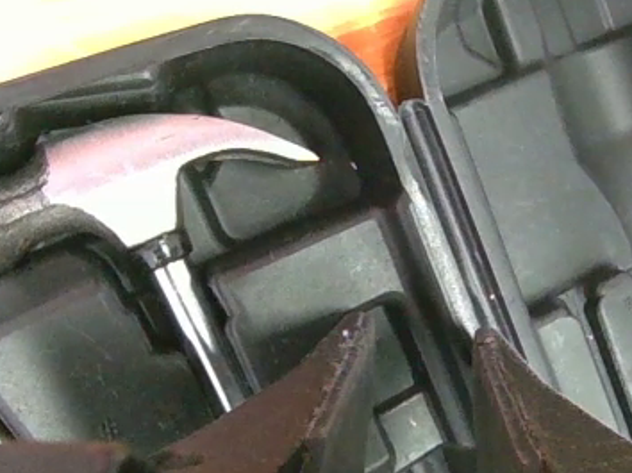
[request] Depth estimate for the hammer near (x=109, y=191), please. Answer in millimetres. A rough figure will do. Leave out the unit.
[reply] 142
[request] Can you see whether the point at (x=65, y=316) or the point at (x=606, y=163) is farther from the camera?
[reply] point at (x=606, y=163)
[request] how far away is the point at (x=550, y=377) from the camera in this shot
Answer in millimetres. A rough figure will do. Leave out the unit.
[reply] 158
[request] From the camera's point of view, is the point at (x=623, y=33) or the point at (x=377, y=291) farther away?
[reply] point at (x=623, y=33)
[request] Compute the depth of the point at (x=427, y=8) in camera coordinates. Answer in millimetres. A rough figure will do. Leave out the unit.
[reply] 152
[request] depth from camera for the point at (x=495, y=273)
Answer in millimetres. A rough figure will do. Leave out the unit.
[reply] 156
